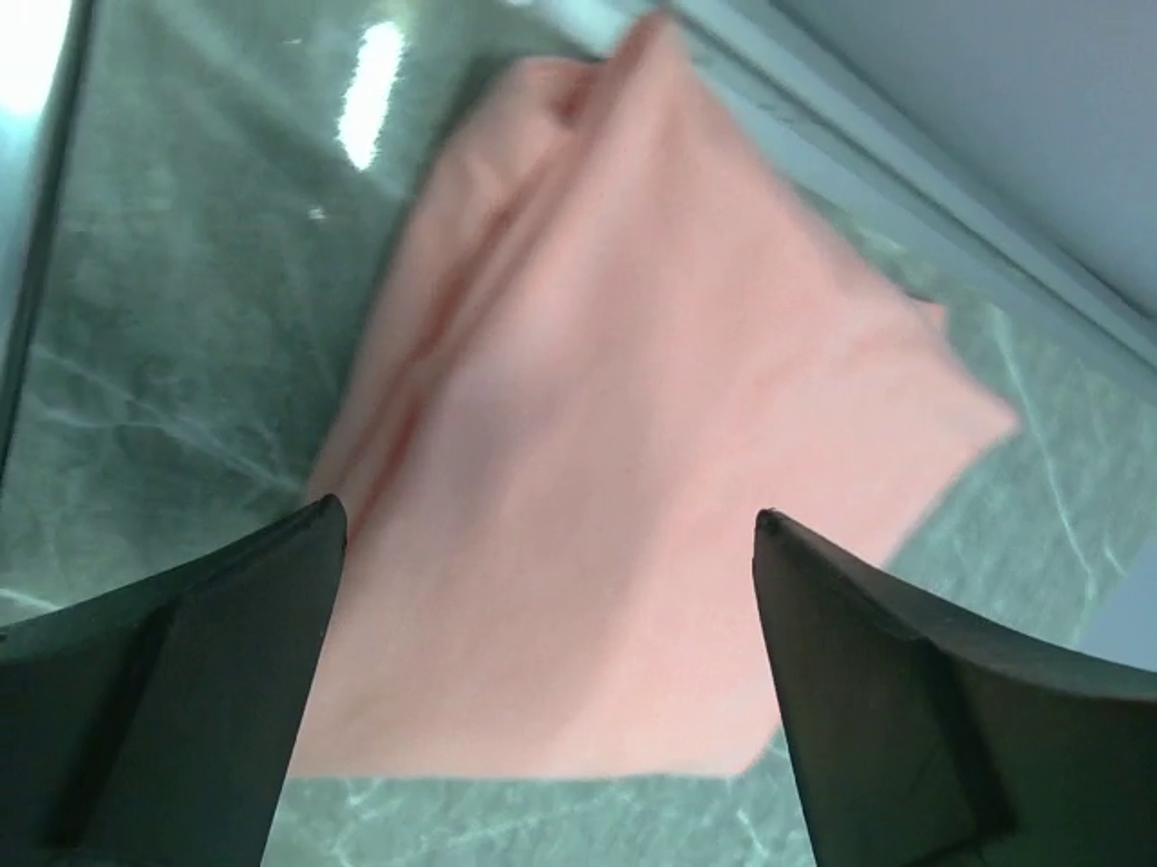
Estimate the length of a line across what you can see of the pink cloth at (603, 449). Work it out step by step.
True size ~ 20.8 cm
Edge pixels: (352, 774), (796, 201)
Apparent size = sqrt((796 - 352)**2 + (774 - 201)**2) = 725 px
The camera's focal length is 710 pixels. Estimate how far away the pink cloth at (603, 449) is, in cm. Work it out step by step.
Depth = focal length * true size / apparent size = 710 * 20.8 / 725 = 20.4 cm
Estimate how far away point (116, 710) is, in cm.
7.6
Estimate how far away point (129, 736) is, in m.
0.078
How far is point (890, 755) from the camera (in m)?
0.084
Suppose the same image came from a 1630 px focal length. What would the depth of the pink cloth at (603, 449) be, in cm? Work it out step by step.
Depth = focal length * true size / apparent size = 1630 * 20.8 / 725 = 46.8 cm
